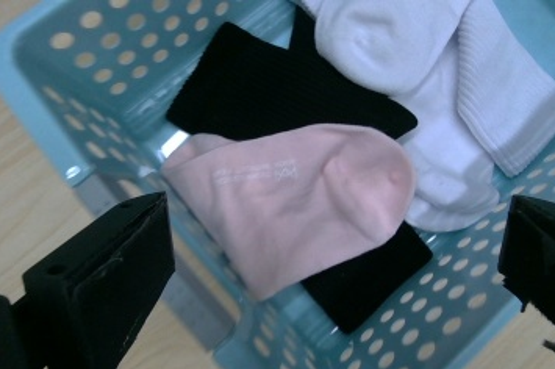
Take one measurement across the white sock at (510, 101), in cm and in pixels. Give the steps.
Real size ~ 8.3 cm
Edges: (460, 42), (546, 143)
Size in the image = sqrt((546 - 460)**2 + (143 - 42)**2) = 133 px
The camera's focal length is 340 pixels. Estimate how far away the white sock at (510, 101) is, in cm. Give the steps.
Depth = focal length * real size / size in the image = 340 * 8.3 / 133 = 21.2 cm
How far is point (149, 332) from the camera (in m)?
0.200
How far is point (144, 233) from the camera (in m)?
0.077
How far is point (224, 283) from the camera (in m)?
0.151
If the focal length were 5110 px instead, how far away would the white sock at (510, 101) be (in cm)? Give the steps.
Depth = focal length * real size / size in the image = 5110 * 8.3 / 133 = 318.9 cm
